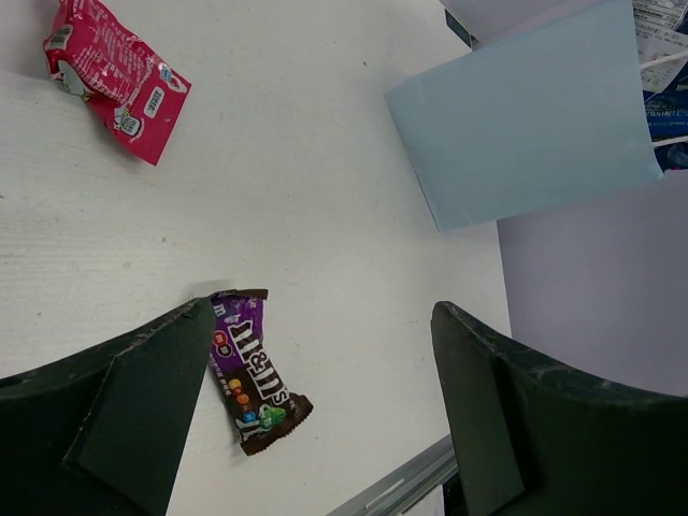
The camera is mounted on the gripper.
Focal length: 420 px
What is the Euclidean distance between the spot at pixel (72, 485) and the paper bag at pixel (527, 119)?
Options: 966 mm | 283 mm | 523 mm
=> 523 mm
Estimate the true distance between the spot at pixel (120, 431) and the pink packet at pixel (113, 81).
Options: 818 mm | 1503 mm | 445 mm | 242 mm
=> 242 mm
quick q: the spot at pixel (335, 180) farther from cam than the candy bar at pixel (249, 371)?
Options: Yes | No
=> Yes
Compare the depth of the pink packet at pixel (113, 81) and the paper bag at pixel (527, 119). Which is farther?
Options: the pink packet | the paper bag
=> the paper bag
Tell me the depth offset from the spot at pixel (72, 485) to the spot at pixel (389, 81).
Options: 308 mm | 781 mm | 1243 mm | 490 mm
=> 490 mm
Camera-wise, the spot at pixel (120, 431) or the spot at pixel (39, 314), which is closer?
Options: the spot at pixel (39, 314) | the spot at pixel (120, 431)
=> the spot at pixel (120, 431)
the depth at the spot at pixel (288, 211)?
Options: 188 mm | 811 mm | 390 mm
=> 390 mm
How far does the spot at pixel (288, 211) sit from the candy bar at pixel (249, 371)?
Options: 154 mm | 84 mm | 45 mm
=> 154 mm
